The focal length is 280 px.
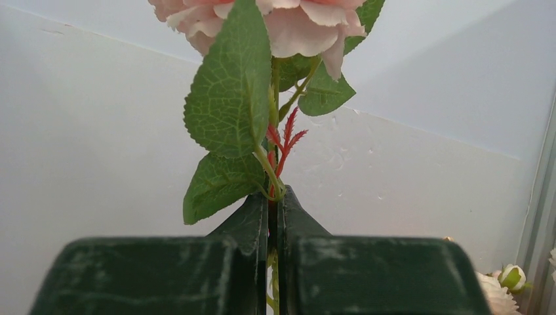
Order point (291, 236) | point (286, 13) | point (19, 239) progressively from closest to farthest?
point (291, 236)
point (286, 13)
point (19, 239)

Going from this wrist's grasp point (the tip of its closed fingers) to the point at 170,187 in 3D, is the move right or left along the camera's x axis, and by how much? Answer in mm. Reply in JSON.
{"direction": "left", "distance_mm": 144}

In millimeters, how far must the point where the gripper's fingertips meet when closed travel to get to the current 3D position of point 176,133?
272

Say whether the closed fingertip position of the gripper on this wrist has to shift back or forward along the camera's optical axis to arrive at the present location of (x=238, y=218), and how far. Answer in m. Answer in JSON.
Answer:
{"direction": "back", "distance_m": 0.053}

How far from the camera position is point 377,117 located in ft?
1.31

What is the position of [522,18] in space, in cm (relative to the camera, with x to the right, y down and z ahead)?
(36.6, -21.0, 42.4)

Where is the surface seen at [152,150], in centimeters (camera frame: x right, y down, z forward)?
(-17.0, -1.0, 37.7)

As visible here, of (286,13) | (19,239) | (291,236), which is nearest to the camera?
(291,236)

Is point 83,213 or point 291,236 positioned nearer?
point 291,236

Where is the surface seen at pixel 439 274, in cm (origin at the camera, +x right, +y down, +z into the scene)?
(1.8, 1.3, 3.2)

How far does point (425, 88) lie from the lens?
1.344 ft

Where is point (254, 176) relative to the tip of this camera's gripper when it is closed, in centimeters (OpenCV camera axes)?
(-0.7, -0.9, -3.4)

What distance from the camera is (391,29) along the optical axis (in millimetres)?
406

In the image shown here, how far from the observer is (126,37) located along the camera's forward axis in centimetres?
37.7

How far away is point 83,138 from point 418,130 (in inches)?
18.07

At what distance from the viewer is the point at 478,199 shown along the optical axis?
412mm

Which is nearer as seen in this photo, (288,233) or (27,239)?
(288,233)

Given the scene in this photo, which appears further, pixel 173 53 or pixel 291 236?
pixel 173 53

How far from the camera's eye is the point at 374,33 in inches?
15.92

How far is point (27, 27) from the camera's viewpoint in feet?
1.20

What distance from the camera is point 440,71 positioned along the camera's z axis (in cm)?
41.2

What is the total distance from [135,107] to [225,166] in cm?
32.4

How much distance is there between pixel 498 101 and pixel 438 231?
0.704 ft

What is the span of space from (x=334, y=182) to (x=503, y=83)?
0.30 metres

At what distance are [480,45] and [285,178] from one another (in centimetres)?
35.3

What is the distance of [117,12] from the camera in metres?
0.38
